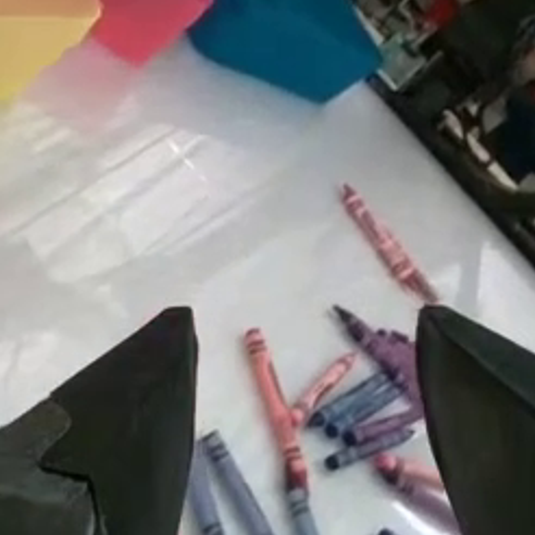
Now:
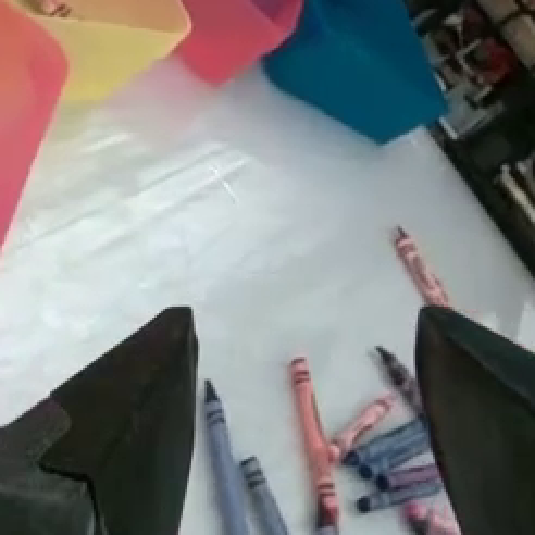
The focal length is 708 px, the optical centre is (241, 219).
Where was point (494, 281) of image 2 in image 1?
[449, 227]
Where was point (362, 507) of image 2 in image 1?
[330, 466]
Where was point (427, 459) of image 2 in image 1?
[393, 412]
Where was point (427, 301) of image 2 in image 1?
[381, 254]
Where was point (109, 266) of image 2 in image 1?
[45, 261]
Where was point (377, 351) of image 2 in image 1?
[334, 310]
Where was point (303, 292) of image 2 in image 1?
[252, 262]
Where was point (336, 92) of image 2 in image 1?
[266, 58]
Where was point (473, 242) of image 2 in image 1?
[423, 190]
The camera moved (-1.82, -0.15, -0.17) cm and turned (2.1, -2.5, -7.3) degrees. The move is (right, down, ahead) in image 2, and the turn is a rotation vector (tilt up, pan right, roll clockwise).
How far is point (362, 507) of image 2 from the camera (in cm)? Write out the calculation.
Match in image 1: (330, 466)
Lens distortion: small
With the camera's turn undone = (330, 466) rotated by (-2.1, 2.5, 7.3) degrees = (328, 508)
Disparity in x = 328 - 362 = -34 px
Pixels from centre = 328 - 241 = 87 px
Depth = (focal length · move right - pixels from centre · move ahead) / disparity = (708 · (-1.82) - 87 · (-0.17)) / (-34) = (-1288.56 - (-14.79)) / (-34) = -1273.77 / (-34) = 37.5 cm
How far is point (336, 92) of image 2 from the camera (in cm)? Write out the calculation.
Match in image 1: (266, 58)
Lens distortion: small
With the camera's turn undone = (266, 58) rotated by (-2.1, 2.5, 7.3) degrees = (315, 91)
Disparity in x = 315 - 336 = -21 px
Pixels from centre = 315 - 241 = 74 px
Depth = (focal length · move right - pixels from centre · move ahead) / disparity = (708 · (-1.82) - 74 · (-0.17)) / (-21) = (-1288.56 - (-12.58)) / (-21) = -1275.98 / (-21) = 60.8 cm
